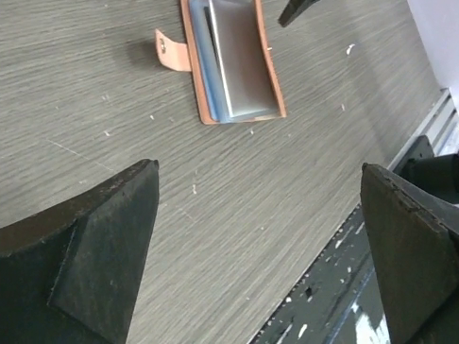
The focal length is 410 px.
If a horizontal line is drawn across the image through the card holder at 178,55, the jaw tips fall below it.
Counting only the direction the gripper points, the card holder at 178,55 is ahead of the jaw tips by 14 cm.
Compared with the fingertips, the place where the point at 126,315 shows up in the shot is lower.
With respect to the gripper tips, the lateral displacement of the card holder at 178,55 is 6 cm left.
